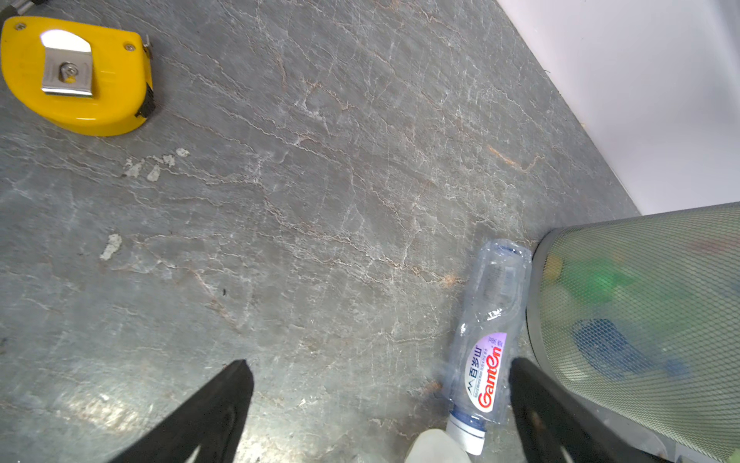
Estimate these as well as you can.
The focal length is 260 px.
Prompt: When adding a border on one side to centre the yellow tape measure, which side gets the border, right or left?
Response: left

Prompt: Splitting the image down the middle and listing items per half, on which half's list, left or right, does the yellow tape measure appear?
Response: left

